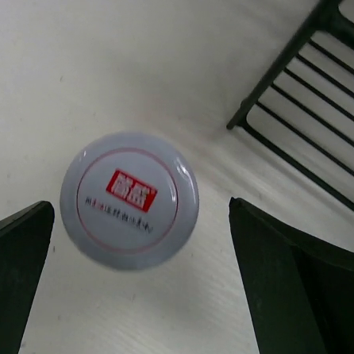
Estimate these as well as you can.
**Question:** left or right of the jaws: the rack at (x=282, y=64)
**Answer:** Right

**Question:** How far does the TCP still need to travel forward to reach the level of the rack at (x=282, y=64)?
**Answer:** 8.3 centimeters

